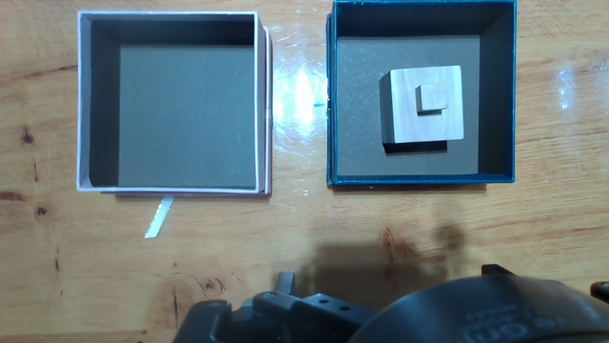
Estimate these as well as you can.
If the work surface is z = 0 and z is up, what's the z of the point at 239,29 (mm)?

46 mm

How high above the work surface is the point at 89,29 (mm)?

68 mm

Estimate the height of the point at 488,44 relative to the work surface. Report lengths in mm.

29 mm

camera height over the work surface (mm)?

426 mm

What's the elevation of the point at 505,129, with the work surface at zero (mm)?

62 mm

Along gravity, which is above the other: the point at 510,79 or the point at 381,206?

The point at 510,79

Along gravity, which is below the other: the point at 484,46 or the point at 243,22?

The point at 484,46

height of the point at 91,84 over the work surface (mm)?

62 mm

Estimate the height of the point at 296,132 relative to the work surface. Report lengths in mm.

0 mm

